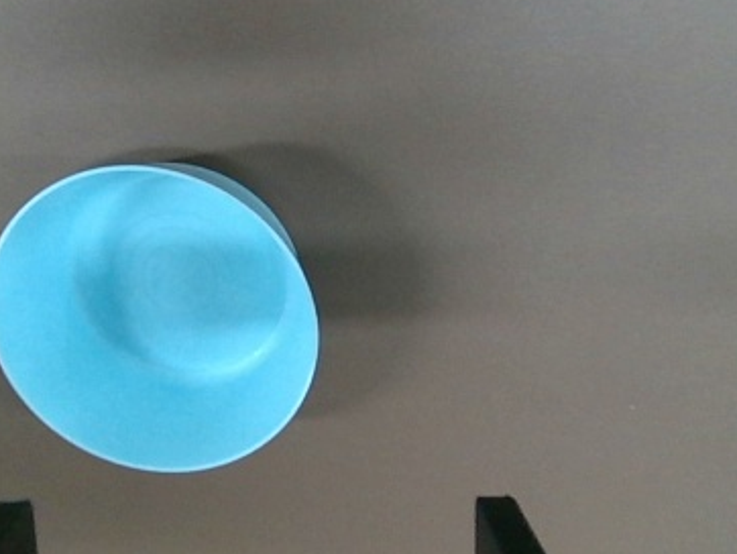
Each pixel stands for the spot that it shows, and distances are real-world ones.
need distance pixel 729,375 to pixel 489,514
About 0.213 m apart.
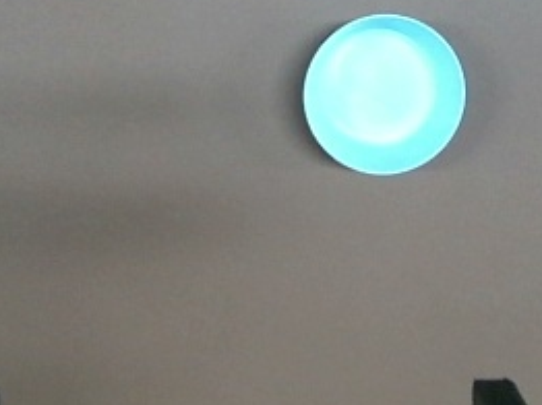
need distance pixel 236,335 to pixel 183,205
About 0.119 m apart.
